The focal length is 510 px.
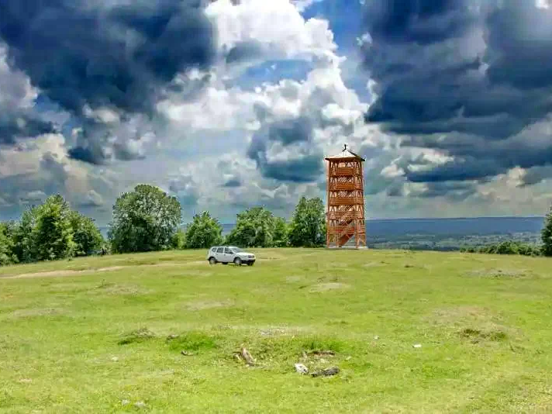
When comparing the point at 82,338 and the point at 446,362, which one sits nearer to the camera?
the point at 446,362

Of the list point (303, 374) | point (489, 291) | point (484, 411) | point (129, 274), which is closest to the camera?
point (484, 411)

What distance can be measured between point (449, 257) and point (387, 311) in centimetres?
4190

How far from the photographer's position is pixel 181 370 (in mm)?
17711

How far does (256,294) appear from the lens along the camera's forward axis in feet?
117

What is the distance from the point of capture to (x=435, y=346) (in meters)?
20.5

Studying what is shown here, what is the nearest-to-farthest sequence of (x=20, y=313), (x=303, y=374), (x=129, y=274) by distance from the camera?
(x=303, y=374) < (x=20, y=313) < (x=129, y=274)

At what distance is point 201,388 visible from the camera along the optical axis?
52.0 feet

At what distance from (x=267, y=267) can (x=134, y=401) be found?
132 feet

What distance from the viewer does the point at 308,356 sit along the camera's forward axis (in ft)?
62.6

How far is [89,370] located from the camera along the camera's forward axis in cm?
1797

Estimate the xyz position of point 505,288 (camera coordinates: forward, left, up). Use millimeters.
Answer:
(37471, -16666, -5965)

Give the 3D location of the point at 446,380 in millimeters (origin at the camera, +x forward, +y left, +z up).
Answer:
(16671, -5518, -5627)

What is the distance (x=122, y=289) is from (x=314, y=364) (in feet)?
76.8

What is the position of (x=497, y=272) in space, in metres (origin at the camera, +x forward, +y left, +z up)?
(47.00, -20.20, -6.00)

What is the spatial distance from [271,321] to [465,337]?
940 centimetres

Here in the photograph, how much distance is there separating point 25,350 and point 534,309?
84.5ft

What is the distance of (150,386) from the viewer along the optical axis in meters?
15.9

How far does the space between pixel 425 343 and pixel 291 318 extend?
8.08m

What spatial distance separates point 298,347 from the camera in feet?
64.8

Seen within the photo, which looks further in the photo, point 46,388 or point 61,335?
point 61,335

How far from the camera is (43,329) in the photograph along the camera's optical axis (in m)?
25.1

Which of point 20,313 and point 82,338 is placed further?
point 20,313
